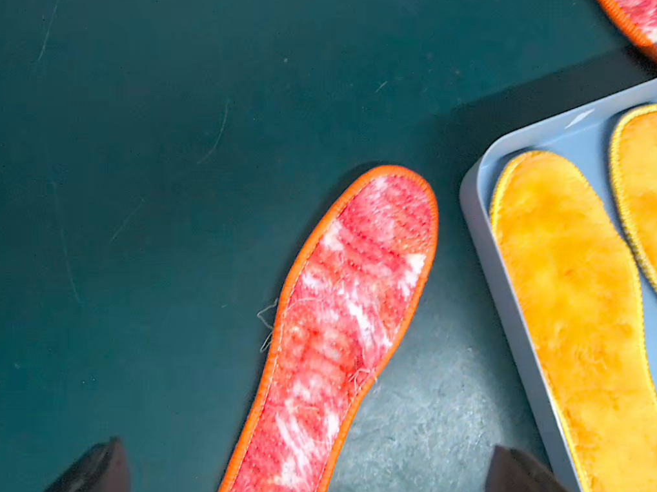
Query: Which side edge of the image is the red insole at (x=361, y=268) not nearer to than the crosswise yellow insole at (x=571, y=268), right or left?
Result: right
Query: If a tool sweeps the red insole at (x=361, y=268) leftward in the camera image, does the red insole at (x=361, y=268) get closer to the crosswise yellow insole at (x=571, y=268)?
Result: no
